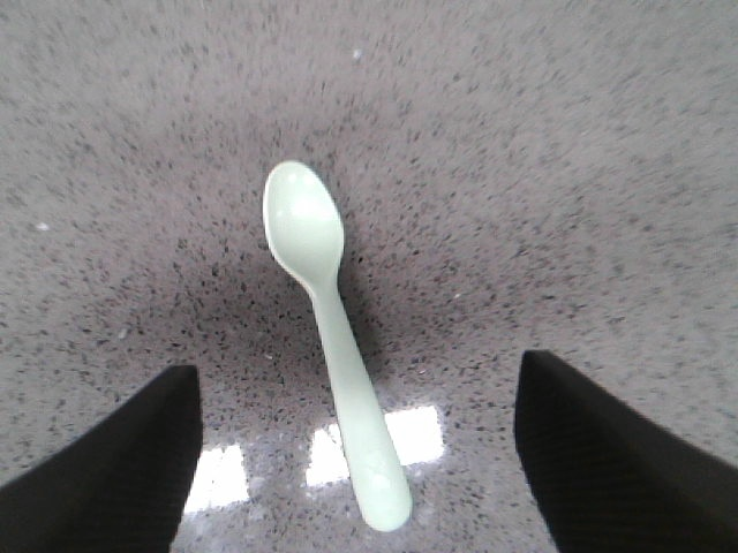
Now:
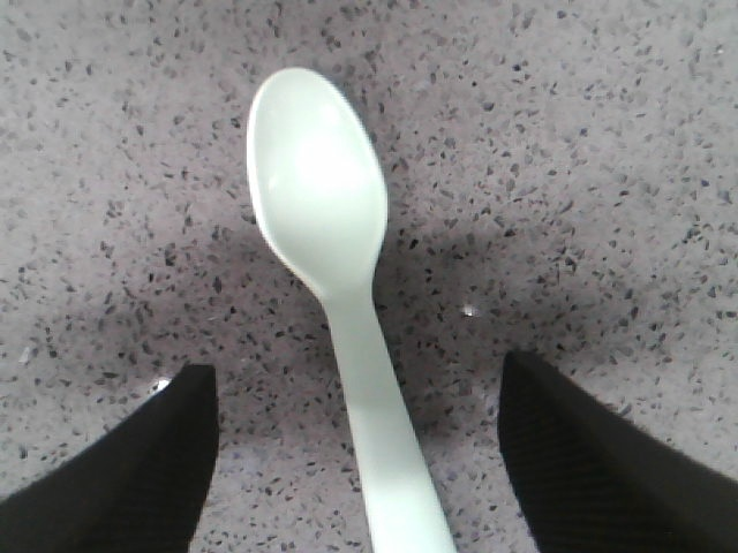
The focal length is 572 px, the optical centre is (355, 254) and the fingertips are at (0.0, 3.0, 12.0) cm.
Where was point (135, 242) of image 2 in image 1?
[194, 262]
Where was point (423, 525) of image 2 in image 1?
[375, 431]
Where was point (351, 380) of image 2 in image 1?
[326, 338]
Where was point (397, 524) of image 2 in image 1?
[358, 432]
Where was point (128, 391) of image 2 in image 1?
[187, 354]
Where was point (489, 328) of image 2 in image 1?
[408, 309]
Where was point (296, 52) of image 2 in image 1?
[289, 155]
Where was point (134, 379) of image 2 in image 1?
[191, 347]
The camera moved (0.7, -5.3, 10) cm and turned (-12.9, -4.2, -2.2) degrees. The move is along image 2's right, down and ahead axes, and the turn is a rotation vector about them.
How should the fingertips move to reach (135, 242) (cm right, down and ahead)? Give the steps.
Same point in image 1: (194, 262)
Lens distortion: small
Corrected for the turn = (194, 262) rotated by (12.9, 4.2, 2.2) degrees = (238, 127)
Parallax in y = 127 - 242 = -115 px
Pixels from centre = 127 - 254 = -127 px
Depth = (focal length × move down - pixels from centre × move ahead) / parallax = (572 × (-5.3) - (-127) × 10) / (-115) = (-3031.6 - (-1270)) / (-115) = -1761.6 / (-115) = 15.3 cm
Right of the camera = (x - centre x) × depth / focal length = (135 - 355) × 15.3 / 572 = -5.9 cm
Down from the camera = (y - centre y) × depth / focal length = (242 - 254) × 15.3 / 572 = -0.3 cm
From the fingertips = (right, down, depth) - fingertips = (-5.9, -0.3, 15.3) - (0.0, 3.0, 12.0) = (-5.9, -3.3, 3.3) cm
Between the fingers? no
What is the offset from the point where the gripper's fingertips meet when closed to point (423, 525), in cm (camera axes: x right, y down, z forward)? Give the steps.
Same point in image 1: (375, 431)
Lens distortion: small
Corrected for the turn = (375, 431) rotated by (12.9, 4.2, 2.2) degrees = (411, 299)
Parallax in y = 299 - 525 = -226 px
Pixels from centre = 299 - 254 = 45 px
Depth = (focal length × move down - pixels from centre × move ahead) / parallax = (572 × (-5.3) - 45 × 10) / (-226) = (-3031.6 - 450) / (-226) = -3481.6 / (-226) = 15.4 cm
Right of the camera = (x - centre x) × depth / focal length = (423 - 355) × 15.4 / 572 = 1.8 cm
Down from the camera = (y - centre y) × depth / focal length = (525 - 254) × 15.4 / 572 = 7.3 cm
From the fingertips = (right, down, depth) - fingertips = (1.8, 7.3, 15.4) - (0.0, 3.0, 12.0) = (1.8, 4.3, 3.4) cm
Between the fingers? no
